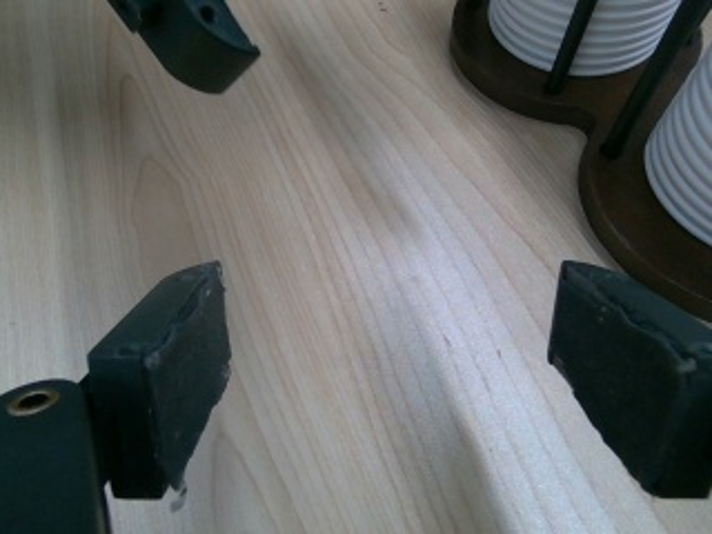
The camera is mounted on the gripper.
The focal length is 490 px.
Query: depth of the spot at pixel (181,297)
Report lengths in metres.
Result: Around 0.083 m
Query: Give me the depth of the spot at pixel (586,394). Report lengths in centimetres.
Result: Around 8.9 cm
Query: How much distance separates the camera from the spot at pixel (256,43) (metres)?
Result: Around 0.246 m
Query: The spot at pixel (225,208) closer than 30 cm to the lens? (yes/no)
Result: Yes
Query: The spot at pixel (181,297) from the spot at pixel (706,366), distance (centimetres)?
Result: Around 7.9 cm
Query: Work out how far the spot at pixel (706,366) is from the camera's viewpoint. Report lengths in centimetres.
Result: Around 6.4 cm
